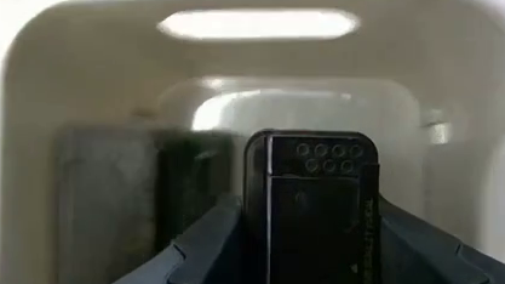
Query: From the wrist camera view, how far is the dark rectangular spice tin at <310, 242> from the fingertips, in cm?
Result: My estimate: 2.4 centimeters.
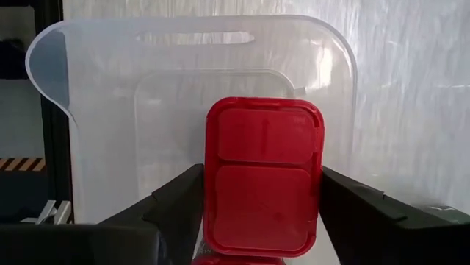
Query: From the wrist camera view, how far is the red-topped tin at <262, 183> from the fingertips, in cm?
Result: My estimate: 1.5 centimeters.
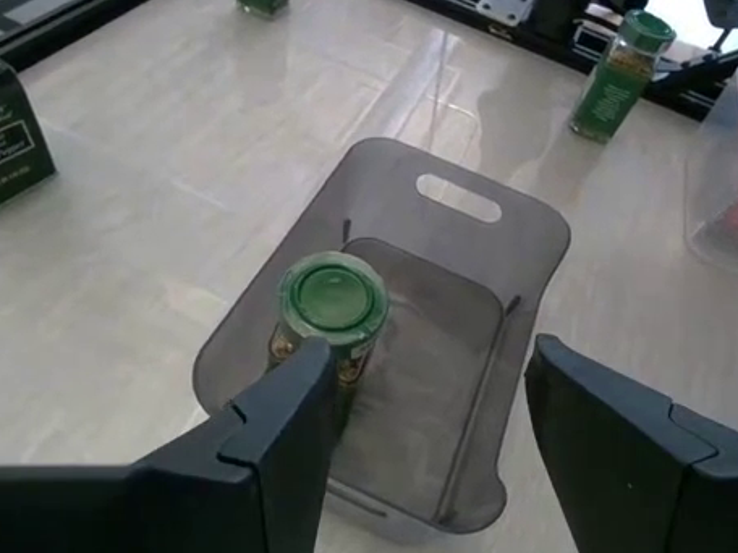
Query: From the wrist camera view, how far is the grey tray at <483, 243> from the fingertips, in cm?
Result: My estimate: 24.4 centimeters.
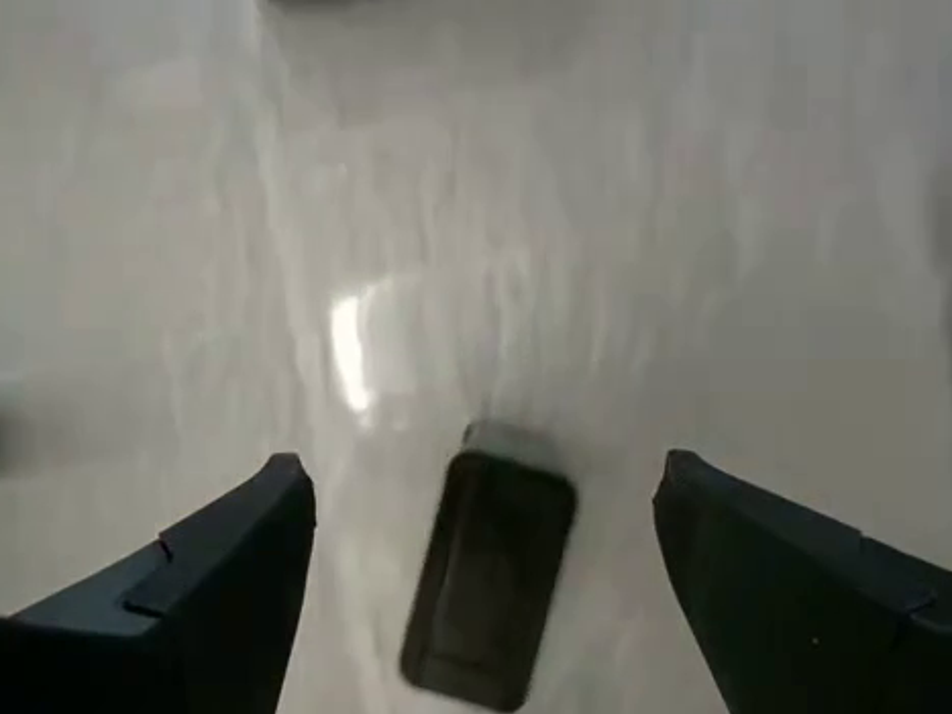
Query: From the wrist camera view, how far is the dark tin at <490, 572> from the fingertips, in cm?
Result: My estimate: 10.1 centimeters.
